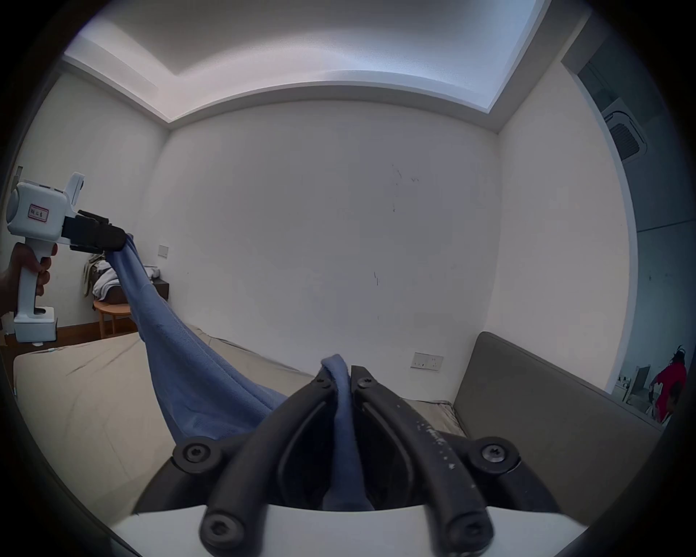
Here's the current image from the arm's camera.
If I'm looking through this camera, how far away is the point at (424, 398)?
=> 104.8 cm
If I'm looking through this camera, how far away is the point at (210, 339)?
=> 116.2 cm
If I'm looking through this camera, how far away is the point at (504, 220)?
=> 95.1 cm
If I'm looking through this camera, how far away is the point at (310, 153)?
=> 113.6 cm
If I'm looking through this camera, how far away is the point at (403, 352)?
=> 106.8 cm
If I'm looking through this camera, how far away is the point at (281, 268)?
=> 115.7 cm
